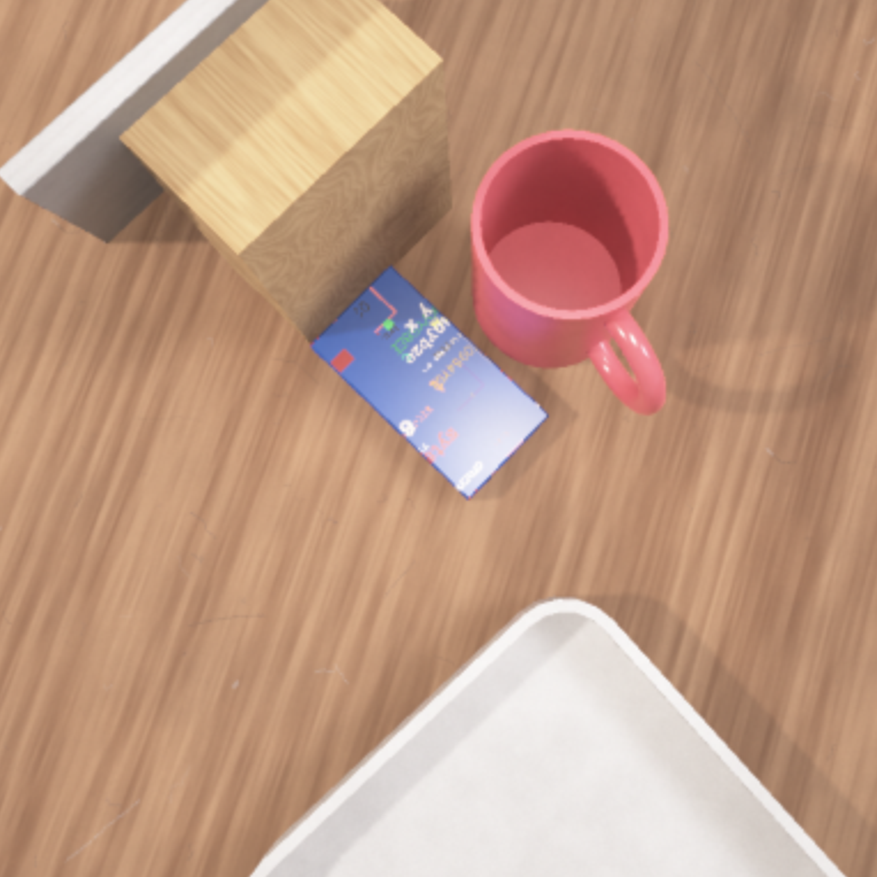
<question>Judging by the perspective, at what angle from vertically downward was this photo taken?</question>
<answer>approx. 6 degrees</answer>
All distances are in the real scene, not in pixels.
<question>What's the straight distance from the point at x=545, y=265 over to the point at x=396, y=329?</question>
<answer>approx. 2.9in</answer>
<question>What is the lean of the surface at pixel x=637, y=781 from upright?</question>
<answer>approx. 90 degrees</answer>
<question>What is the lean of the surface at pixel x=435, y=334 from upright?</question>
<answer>approx. 90 degrees</answer>
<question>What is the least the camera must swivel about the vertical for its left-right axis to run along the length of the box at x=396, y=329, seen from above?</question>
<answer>approx. 44 degrees</answer>
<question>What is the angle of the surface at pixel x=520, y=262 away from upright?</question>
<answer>approx. 90 degrees</answer>
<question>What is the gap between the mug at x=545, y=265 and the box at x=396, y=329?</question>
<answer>approx. 0.3in</answer>
